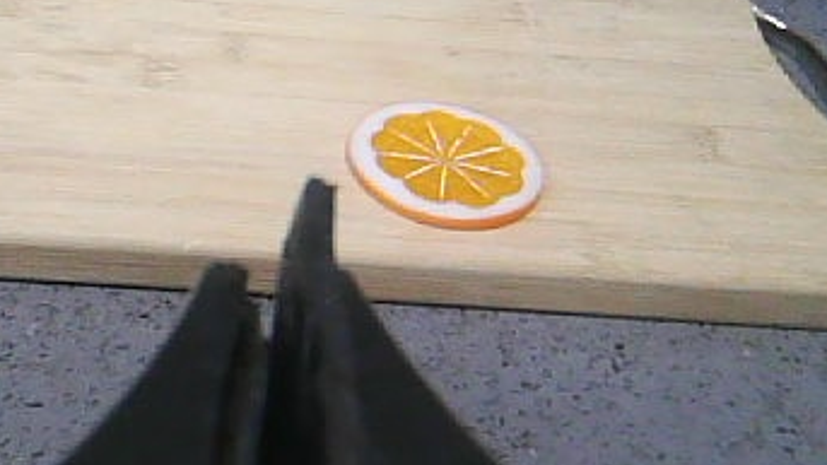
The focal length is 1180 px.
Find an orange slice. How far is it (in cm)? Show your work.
Pixel: (449, 167)
Endpoints: (348, 138), (538, 192)
Apparent size = sqrt((538 - 348)**2 + (192 - 138)**2) = 198 px
Physical size ~ 5.8 cm
Depth = focal length * physical size / apparent size = 1180 * 5.8 / 198 = 34.6 cm
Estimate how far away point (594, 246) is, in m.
0.333
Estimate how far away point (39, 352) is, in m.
0.302
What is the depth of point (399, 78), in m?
0.395
